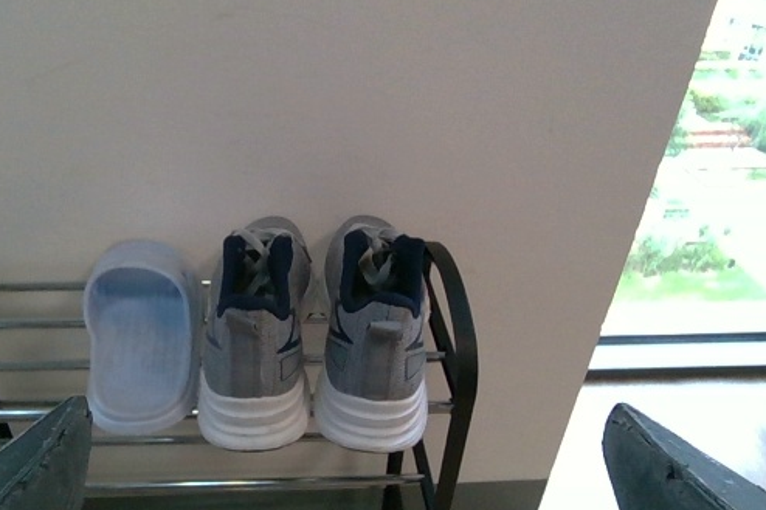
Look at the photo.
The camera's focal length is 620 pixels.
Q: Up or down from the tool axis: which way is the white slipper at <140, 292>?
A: down
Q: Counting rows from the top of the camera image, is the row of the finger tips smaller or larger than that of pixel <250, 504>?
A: smaller
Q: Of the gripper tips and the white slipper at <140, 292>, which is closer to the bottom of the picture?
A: the gripper tips
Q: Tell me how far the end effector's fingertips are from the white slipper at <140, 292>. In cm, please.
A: 44.7 cm
